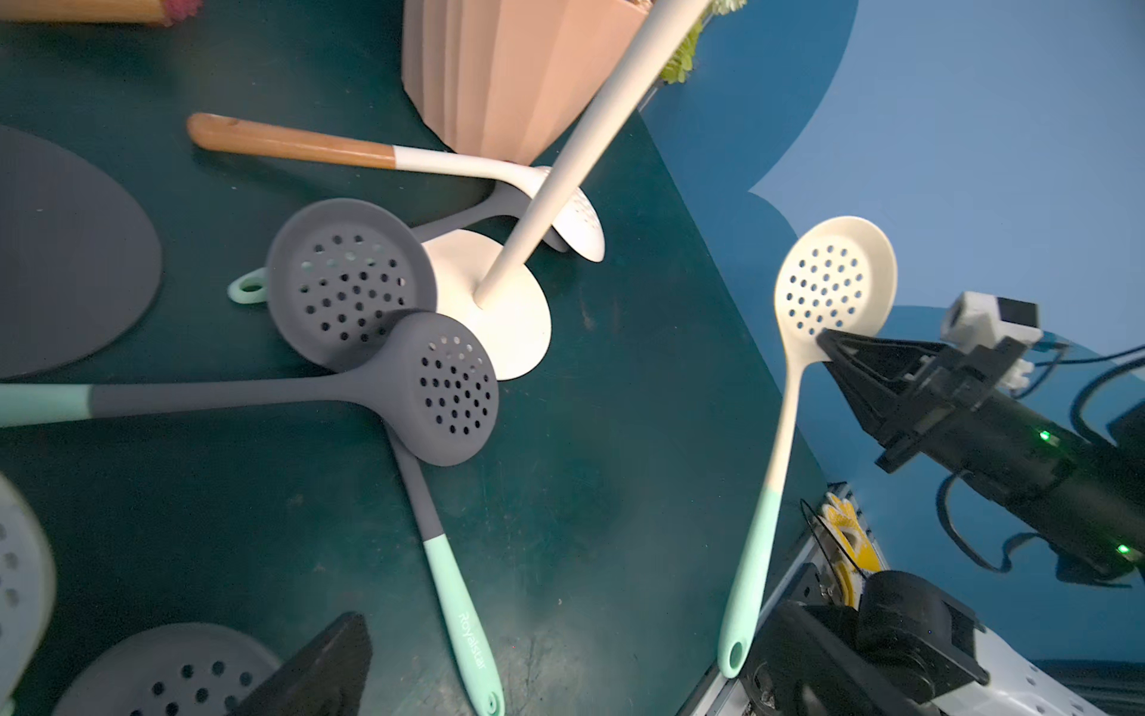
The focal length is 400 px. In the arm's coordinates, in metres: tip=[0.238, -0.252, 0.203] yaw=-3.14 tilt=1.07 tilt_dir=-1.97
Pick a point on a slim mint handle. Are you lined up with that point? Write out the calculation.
Slim mint handle: pixel (467, 635)
Going straight down, the gripper lands at: (376, 611)
Offset right in the image ≈ 0.053 m
Offset up in the image ≈ -0.012 m
Image right, in the arm's axes = (cos(yaw), sin(yaw)) = (cos(-3.14), sin(-3.14)) = (-1.000, -0.002)
Image up, in the arm's axes = (-sin(yaw), cos(yaw)) = (0.002, -1.000)
Move = offset right * image right + offset up * image up = 0.053 * (-1.000, -0.002) + (-0.012) * (0.002, -1.000) = (-0.053, 0.012) m
Goal = tip + move = (0.238, -0.252) + (-0.053, 0.012) = (0.185, -0.240) m
Length of the move = sqrt((-0.053)^2 + 0.012^2) = 0.054 m
Lined up (within 0.02 m)? 0.054 >= 0.02, so no
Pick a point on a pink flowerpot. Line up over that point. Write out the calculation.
Pink flowerpot: pixel (507, 65)
Going straight down, the gripper lands at: (376, 611)
Offset right in the image ≈ 0.001 m
Offset up in the image ≈ 0.355 m
Image right, in the arm's axes = (cos(yaw), sin(yaw)) = (cos(-3.14), sin(-3.14)) = (-1.000, -0.002)
Image up, in the arm's axes = (-sin(yaw), cos(yaw)) = (0.002, -1.000)
Move = offset right * image right + offset up * image up = 0.001 * (-1.000, -0.002) + 0.355 * (0.002, -1.000) = (0.000, -0.355) m
Goal = tip + move = (0.238, -0.252) + (0.000, -0.355) = (0.238, -0.607) m
Length of the move = sqrt(0.000^2 + (-0.355)^2) = 0.355 m
Lined up before the move (within 0.02 m)? 0.355 >= 0.02, so no
